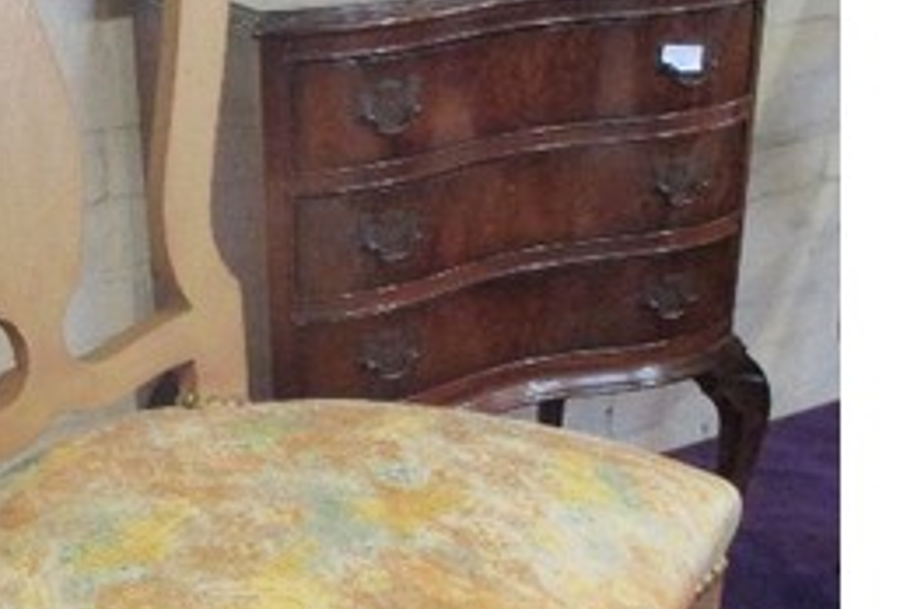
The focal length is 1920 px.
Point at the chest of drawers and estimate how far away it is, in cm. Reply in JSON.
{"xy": [499, 169], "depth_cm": 182.4}
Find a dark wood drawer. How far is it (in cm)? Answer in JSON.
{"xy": [516, 82], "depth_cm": 178.7}
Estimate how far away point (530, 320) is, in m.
1.923
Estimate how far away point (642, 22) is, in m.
1.799
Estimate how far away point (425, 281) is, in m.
1.832
